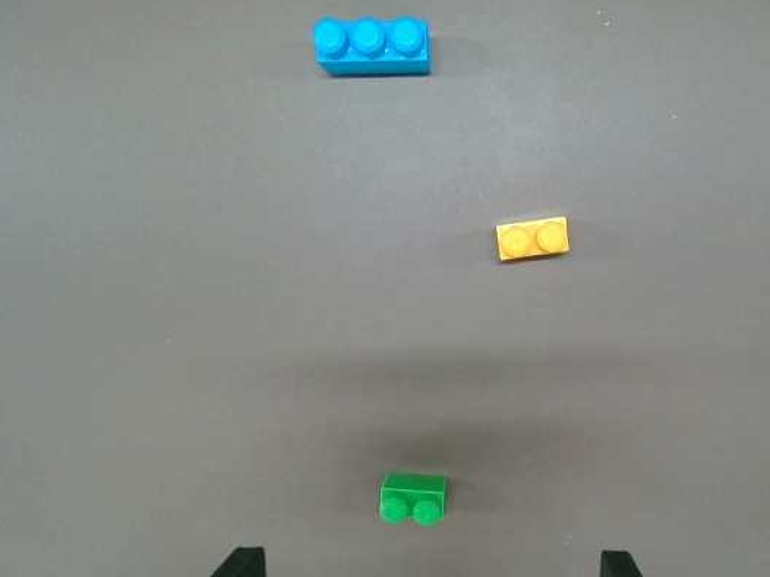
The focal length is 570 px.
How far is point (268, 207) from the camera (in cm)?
53.7
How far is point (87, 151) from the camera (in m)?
0.526
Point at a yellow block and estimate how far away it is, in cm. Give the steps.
Pixel: (530, 239)
Endpoints: (498, 243), (567, 233)
Span in pixels = sqrt((567 - 498)^2 + (243 - 233)^2) = 70 px
Real span: about 6.2 cm
Depth = focal length * real span / span in pixels = 570 * 6.2 / 70 = 50.5 cm
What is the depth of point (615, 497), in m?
0.600
